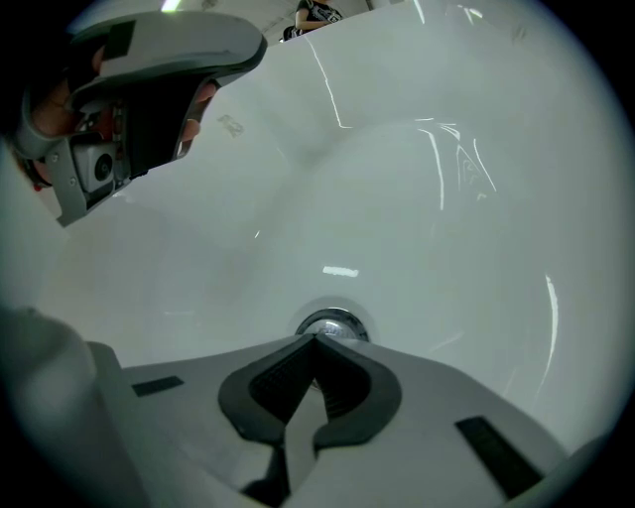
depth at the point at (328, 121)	42.2 cm
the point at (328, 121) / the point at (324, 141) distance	10.2 cm
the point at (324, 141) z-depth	41.9 cm
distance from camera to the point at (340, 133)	42.9 cm
